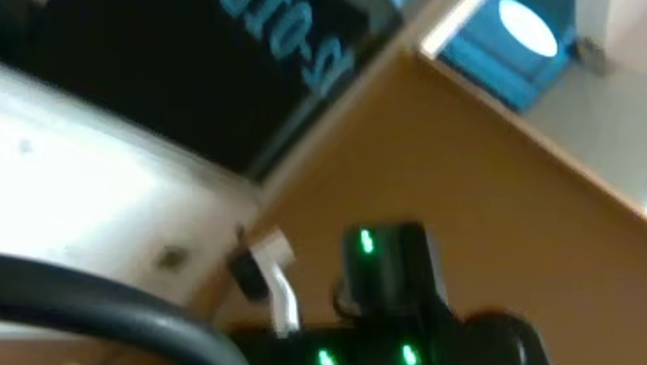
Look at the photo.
<question>Is point 626,207 less than 20 inches out from the lens? (Y/N)</question>
<answer>N</answer>
<question>How far is point 626,207 from point 480,208? Tell me briefly.</question>
<answer>Around 8.1 inches.</answer>
<question>Which is at less depth: point 605,34 or point 480,208? Tell me briefly.</question>
<answer>point 480,208</answer>
<question>Quick one: point 378,138 nearer the lens than point 392,253? (Y/N)</question>
<answer>N</answer>
